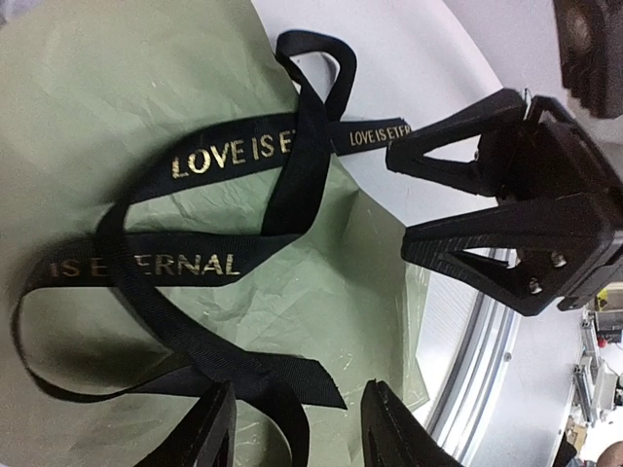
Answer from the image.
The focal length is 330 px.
In this picture, how far from the camera is the point at (246,379)? (Unit: inches)
5.2 inches
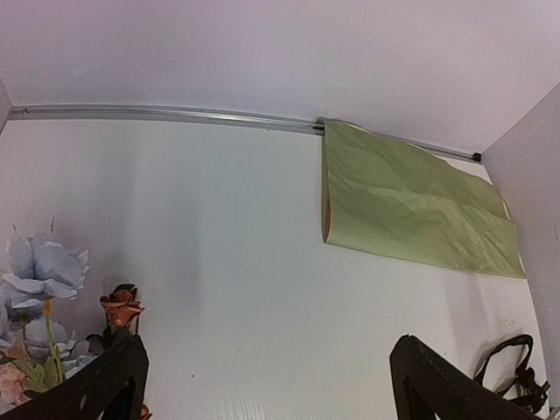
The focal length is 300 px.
In this picture, how far from the camera is the point at (357,181)? (Unit: inches)
19.1 inches
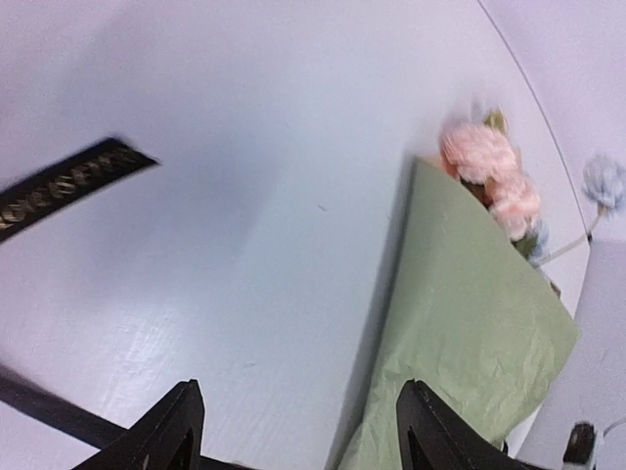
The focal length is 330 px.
In this picture, how far from the camera is the point at (95,147)? (Unit: inches)
6.2 inches
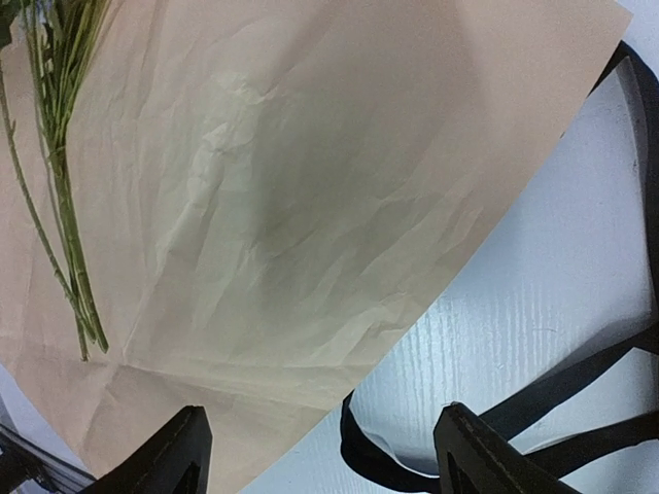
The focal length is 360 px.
In this picture, how far from the camera is the point at (444,47)? (Unit: inches)
5.4 inches
